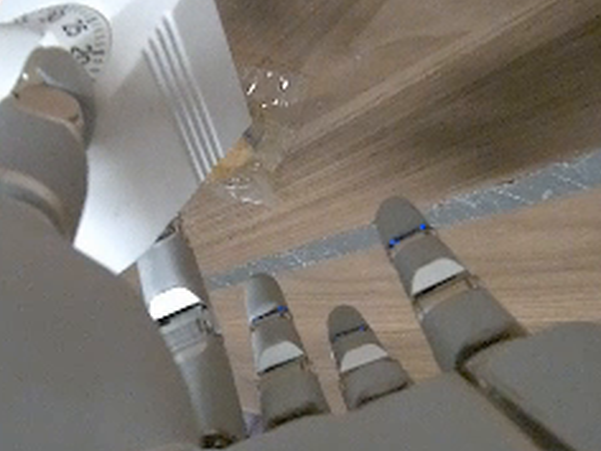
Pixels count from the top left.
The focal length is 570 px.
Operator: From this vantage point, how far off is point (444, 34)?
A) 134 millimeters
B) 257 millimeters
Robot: B
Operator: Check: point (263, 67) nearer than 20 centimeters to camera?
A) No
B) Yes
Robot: A
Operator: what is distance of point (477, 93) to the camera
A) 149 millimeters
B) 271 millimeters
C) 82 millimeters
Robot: B
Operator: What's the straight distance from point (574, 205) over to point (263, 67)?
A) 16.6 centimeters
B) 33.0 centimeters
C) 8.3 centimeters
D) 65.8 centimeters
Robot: A
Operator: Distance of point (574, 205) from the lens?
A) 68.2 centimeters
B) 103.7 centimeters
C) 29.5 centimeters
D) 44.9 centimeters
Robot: C
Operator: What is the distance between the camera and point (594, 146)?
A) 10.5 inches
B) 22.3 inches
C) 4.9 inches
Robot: A
